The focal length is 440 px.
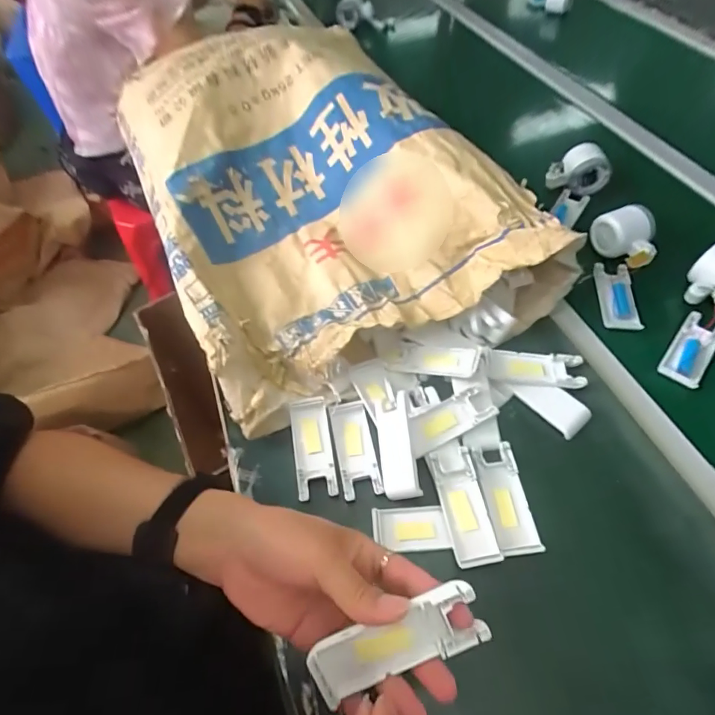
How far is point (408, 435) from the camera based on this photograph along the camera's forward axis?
447mm

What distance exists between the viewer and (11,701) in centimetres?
22.7

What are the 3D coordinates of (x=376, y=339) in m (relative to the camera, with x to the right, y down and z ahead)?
(0.023, -0.022, 0.545)

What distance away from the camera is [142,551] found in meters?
0.32

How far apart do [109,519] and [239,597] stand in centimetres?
12.2

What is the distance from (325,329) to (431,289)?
0.452ft

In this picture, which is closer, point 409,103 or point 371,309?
point 371,309

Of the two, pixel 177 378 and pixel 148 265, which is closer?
pixel 177 378

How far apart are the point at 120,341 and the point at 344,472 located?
157.8 centimetres

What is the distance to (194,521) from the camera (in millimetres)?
312

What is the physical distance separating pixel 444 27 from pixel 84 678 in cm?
231.6

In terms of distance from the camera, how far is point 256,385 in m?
0.50

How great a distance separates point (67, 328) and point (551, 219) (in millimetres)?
1944

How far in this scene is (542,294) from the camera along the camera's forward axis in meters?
0.54

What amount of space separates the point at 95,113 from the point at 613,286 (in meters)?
1.16

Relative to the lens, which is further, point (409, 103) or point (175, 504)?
point (409, 103)

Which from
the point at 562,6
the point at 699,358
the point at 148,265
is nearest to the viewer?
the point at 699,358

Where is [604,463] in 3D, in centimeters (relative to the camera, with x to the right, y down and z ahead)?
(24.7, 10.7, 44.4)

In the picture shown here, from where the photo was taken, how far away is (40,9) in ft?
3.04

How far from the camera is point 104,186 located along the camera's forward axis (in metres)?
1.25

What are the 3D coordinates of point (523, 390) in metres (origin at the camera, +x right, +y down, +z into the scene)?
(0.182, 0.036, 0.486)

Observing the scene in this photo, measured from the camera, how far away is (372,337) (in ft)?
1.79

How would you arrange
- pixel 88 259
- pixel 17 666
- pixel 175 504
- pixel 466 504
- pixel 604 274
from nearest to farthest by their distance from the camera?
pixel 17 666
pixel 175 504
pixel 466 504
pixel 604 274
pixel 88 259
